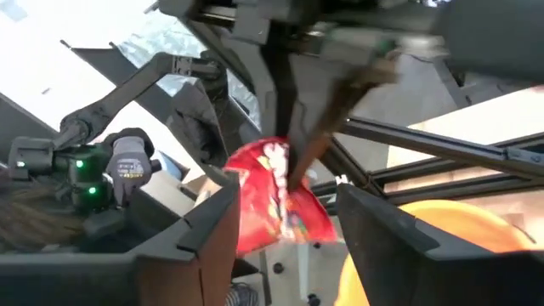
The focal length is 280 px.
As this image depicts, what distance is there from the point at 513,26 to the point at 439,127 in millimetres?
506

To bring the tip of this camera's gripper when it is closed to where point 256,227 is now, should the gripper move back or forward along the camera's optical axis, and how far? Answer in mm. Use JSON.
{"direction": "forward", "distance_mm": 21}

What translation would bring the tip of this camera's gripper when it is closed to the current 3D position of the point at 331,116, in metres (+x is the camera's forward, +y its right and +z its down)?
(0.012, 0.016, -0.034)

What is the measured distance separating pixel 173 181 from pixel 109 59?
1989 millimetres

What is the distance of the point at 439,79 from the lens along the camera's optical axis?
1.55 m

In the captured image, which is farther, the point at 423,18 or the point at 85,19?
the point at 85,19

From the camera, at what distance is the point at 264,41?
117mm

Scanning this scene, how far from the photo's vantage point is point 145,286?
3.9 centimetres

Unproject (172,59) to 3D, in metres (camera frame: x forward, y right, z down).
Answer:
(0.441, -0.157, -0.147)

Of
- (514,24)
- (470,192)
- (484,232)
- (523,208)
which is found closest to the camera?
(514,24)

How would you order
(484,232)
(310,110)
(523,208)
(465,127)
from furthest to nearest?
(465,127), (523,208), (484,232), (310,110)

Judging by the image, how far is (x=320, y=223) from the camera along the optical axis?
5.80 inches

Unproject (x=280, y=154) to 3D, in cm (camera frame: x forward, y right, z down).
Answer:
(12.8, 0.4, 0.1)

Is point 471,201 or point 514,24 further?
point 471,201

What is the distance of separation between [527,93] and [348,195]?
0.51m

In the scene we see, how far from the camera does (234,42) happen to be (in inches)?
4.93

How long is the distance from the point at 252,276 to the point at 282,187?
1.99m

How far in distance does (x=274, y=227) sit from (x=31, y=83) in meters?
2.70

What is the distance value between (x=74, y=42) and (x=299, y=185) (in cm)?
221.4

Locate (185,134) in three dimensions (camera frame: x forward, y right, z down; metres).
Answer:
(1.361, -0.419, -0.081)

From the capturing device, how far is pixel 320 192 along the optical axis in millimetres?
595

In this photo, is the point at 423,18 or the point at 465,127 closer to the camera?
the point at 423,18

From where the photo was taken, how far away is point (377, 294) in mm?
77

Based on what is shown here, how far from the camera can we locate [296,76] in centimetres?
12.0

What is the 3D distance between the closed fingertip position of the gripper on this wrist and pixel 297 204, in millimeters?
36

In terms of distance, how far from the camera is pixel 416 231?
0.07 m

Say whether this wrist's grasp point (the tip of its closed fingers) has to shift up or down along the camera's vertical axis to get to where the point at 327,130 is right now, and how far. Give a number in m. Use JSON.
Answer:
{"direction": "up", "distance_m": 0.028}
